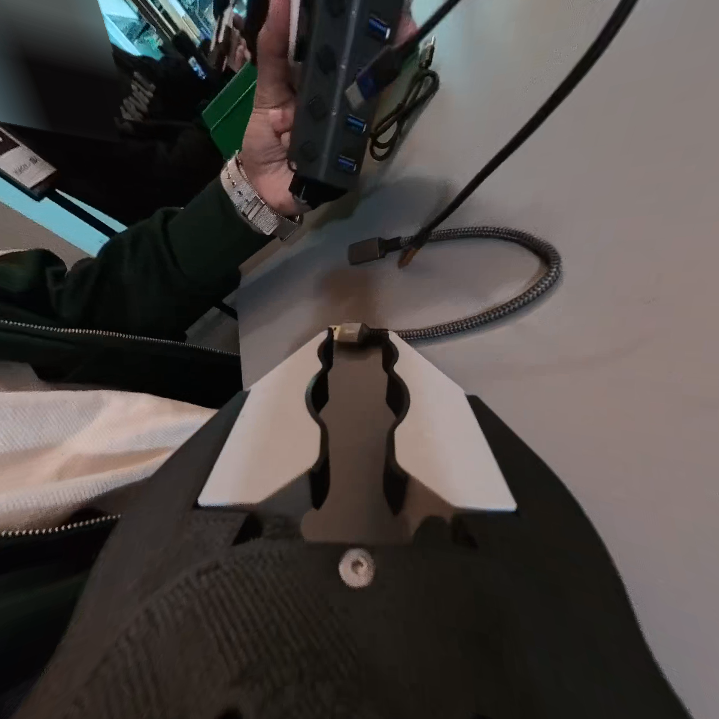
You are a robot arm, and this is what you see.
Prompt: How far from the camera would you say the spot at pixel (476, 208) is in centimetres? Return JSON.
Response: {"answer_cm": 21.1}

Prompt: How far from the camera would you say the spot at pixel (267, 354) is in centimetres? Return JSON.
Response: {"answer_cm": 26.5}

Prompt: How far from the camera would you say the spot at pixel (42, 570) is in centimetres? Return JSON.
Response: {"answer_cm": 16.0}

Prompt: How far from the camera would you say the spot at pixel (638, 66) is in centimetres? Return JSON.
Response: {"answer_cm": 19.1}

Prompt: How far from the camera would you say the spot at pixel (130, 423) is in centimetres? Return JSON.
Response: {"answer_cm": 24.6}

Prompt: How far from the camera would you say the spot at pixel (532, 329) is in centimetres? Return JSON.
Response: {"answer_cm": 15.3}

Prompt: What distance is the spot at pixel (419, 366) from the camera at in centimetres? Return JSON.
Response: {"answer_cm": 10.6}

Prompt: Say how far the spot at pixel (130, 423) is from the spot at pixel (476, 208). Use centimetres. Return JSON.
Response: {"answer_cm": 31.3}

